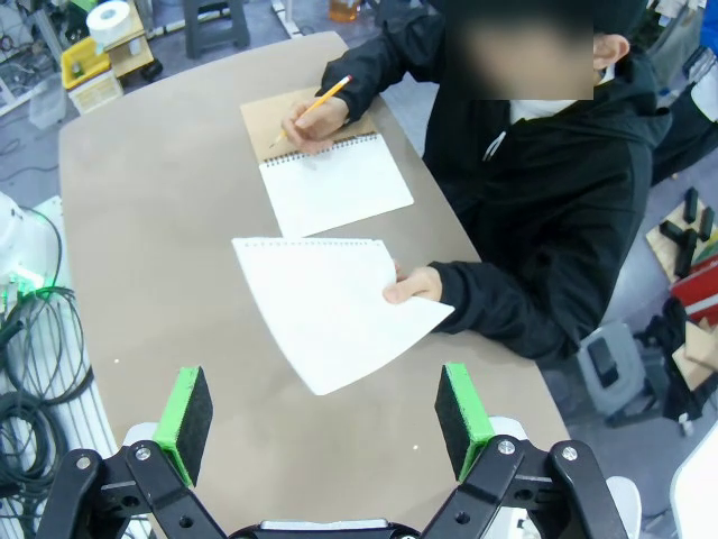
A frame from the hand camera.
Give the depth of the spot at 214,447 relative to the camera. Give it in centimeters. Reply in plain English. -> From the viewpoint of this photo, the spot at 214,447 is 47.5 cm away.
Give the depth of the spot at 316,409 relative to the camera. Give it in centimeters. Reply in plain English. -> From the viewpoint of this photo, the spot at 316,409 is 50.7 cm away.
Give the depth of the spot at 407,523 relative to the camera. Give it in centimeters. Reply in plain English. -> From the viewpoint of this photo, the spot at 407,523 is 46.8 cm away.
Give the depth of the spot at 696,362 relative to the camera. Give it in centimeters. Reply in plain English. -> From the viewpoint of this photo, the spot at 696,362 is 103.3 cm away.
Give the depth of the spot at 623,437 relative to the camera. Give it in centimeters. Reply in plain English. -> From the viewpoint of this photo, the spot at 623,437 is 144.1 cm away.
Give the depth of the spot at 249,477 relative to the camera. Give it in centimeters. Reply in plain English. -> From the viewpoint of this photo, the spot at 249,477 is 46.8 cm away.
